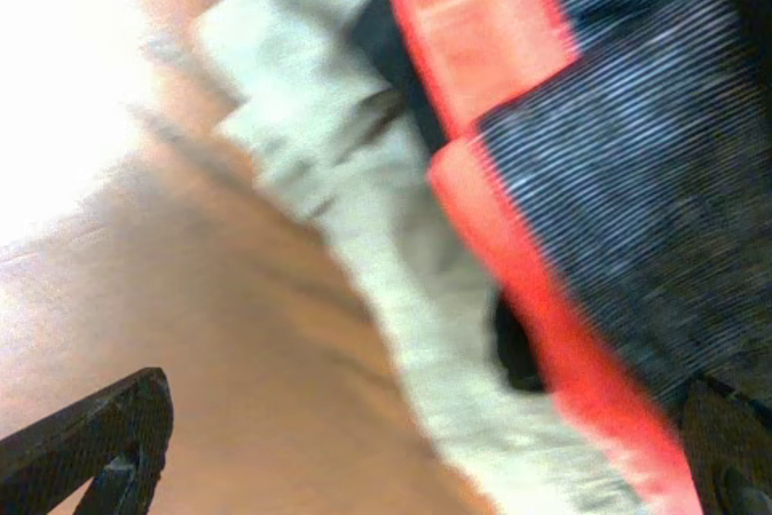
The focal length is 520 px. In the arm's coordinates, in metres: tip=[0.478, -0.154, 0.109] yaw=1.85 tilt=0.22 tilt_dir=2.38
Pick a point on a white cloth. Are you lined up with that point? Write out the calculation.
White cloth: at (341, 156)
Spot straight below the gripper: (380, 255)
Offset right in the image ≈ -0.011 m
Offset up in the image ≈ 0.034 m
Image right, in the arm's axes = (cos(yaw), sin(yaw)) = (cos(1.85), sin(1.85)) = (-0.276, 0.961)
Image up, in the arm's axes = (-sin(yaw), cos(yaw)) = (-0.961, -0.276)
Move = offset right * image right + offset up * image up = -0.011 * (-0.276, 0.961) + 0.034 * (-0.961, -0.276) = (-0.030, -0.020) m
Goal = tip + move = (0.478, -0.154) + (-0.030, -0.020) = (0.448, -0.174) m
Distance to move = sqrt((-0.030)^2 + (-0.020)^2) = 0.036 m
Lined up (within 0.02 m)? 0.036 >= 0.02, so no
